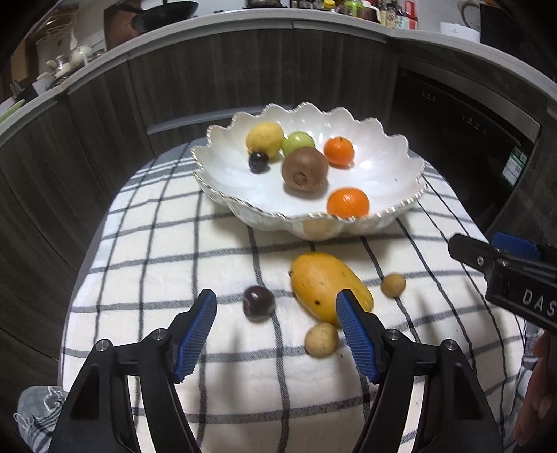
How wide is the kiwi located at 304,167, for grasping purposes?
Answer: 5.2 cm wide.
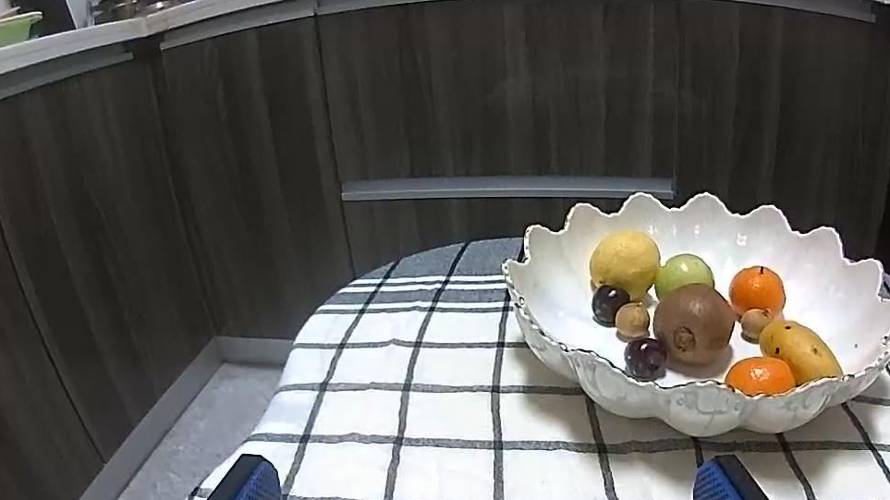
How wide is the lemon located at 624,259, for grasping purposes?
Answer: 5.3 cm wide.
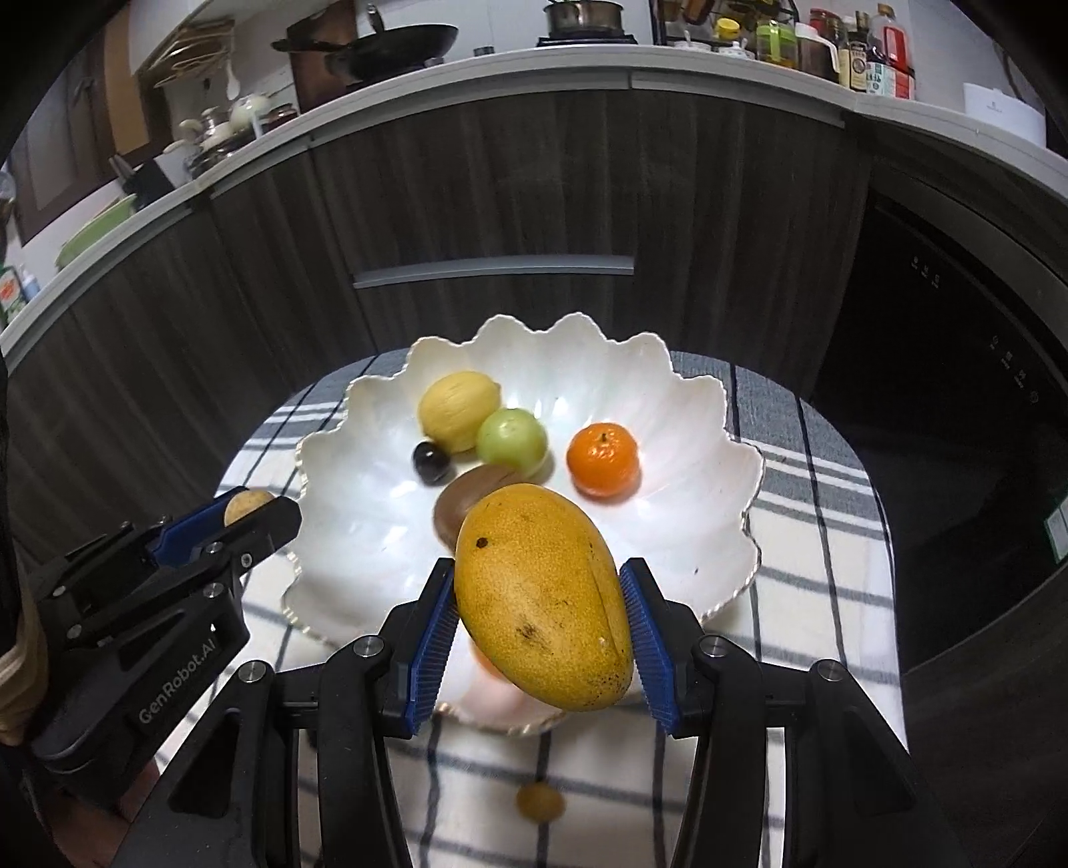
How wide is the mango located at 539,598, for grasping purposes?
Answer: 4.2 cm wide.
